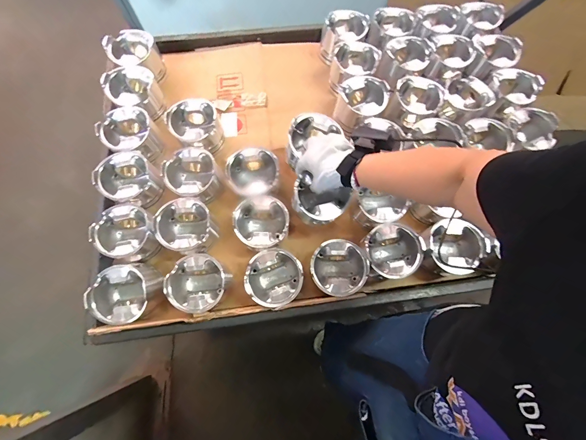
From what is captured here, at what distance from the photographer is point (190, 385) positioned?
43.96 inches

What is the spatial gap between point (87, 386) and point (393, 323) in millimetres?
1208

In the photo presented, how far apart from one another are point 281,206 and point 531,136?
62.5 cm

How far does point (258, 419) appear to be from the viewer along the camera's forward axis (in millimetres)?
1151

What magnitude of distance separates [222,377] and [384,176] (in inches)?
44.06

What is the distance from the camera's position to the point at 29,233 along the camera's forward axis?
1.190m

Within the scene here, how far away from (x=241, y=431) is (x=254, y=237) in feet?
3.094

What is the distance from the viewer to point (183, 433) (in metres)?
1.027

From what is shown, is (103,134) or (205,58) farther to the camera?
(205,58)

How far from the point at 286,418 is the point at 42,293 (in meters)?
1.075

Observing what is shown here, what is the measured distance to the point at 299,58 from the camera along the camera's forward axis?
31.16 inches

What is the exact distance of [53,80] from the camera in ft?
4.508

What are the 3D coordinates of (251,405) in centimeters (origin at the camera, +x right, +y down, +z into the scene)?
(-16.7, 75.7, 117.1)

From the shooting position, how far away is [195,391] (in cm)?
111.3

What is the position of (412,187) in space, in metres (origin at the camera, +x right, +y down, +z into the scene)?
(0.174, -0.047, 0.419)

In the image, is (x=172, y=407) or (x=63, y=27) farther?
(x=63, y=27)

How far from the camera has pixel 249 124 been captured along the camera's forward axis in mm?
740

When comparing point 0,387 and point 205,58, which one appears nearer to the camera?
point 205,58

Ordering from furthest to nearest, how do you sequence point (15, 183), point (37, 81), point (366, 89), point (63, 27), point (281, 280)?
1. point (63, 27)
2. point (37, 81)
3. point (15, 183)
4. point (366, 89)
5. point (281, 280)

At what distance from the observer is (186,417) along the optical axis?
41.59 inches

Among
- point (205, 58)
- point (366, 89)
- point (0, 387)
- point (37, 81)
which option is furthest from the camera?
point (37, 81)

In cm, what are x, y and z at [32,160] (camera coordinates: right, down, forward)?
(-113.4, -26.0, 125.1)

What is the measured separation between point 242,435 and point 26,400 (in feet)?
2.673
